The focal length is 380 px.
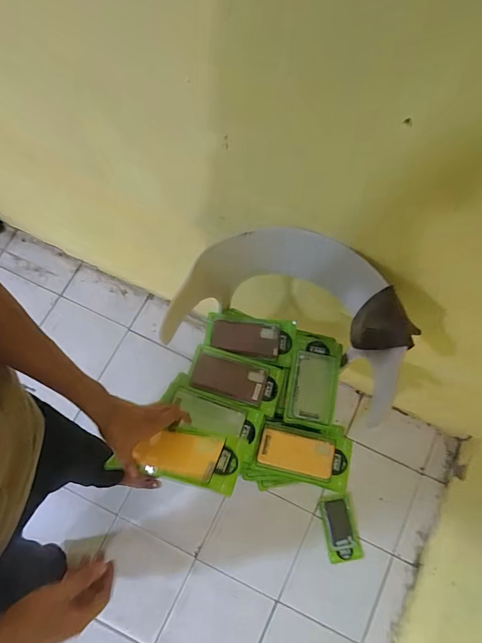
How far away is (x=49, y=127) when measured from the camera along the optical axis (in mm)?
871

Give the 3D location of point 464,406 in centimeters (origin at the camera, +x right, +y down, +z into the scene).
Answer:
(67.7, 26.9, 114.8)

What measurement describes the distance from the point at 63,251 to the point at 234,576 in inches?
51.58

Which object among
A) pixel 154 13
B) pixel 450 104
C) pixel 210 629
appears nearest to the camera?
pixel 154 13

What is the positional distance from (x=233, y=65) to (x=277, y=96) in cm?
7.2

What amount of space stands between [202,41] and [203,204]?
40.9 centimetres

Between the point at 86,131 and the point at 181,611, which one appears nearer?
the point at 86,131

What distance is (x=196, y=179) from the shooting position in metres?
0.75

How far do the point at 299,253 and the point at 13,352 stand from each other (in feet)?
1.79

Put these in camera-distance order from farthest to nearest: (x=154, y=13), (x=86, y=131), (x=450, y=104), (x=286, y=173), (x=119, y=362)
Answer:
(x=119, y=362), (x=86, y=131), (x=286, y=173), (x=450, y=104), (x=154, y=13)

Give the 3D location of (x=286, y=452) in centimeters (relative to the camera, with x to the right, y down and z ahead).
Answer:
(9.9, 29.0, 80.1)

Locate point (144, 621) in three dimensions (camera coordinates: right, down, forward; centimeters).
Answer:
(-30.7, 95.8, 108.0)

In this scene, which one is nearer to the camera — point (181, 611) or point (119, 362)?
point (181, 611)

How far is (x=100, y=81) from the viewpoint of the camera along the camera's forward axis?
642 mm

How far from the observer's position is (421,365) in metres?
1.07

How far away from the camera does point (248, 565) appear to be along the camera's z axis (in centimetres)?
112.5

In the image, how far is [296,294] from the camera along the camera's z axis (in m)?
1.05

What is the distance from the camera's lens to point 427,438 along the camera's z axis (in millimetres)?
1377

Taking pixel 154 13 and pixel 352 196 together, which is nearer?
pixel 154 13

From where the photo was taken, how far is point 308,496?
1.24m

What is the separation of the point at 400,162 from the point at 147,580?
4.248ft

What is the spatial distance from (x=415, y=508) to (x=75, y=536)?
1.14m

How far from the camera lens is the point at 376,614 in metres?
1.11
